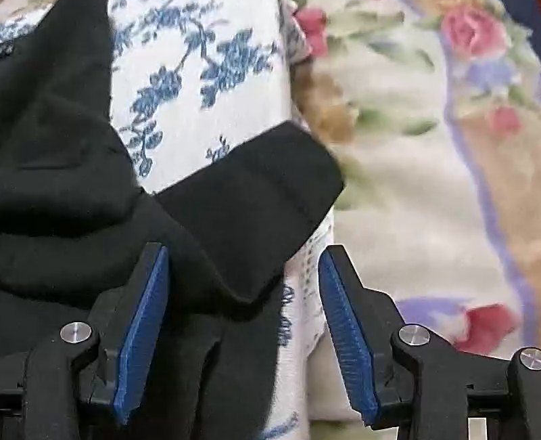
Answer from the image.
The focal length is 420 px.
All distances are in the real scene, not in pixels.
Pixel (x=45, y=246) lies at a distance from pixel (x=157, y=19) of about 16 cm.
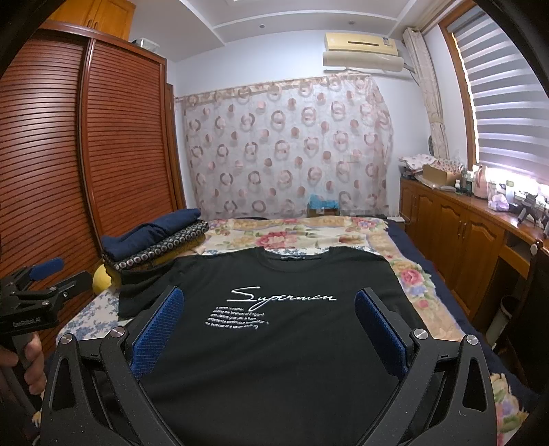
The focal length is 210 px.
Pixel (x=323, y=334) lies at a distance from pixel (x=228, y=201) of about 226 cm.
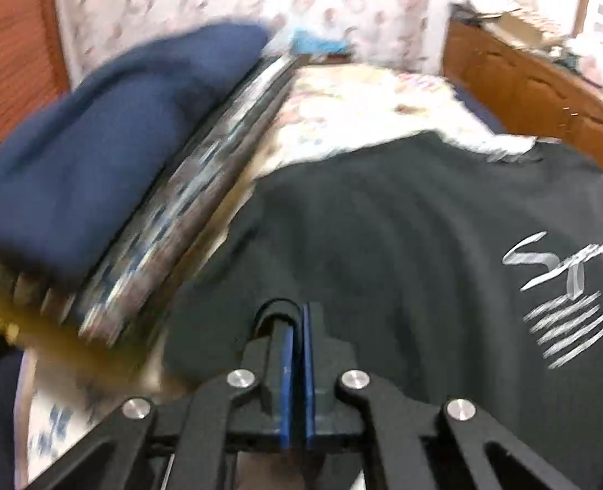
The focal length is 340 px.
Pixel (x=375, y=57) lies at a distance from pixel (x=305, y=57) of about 52 cm.
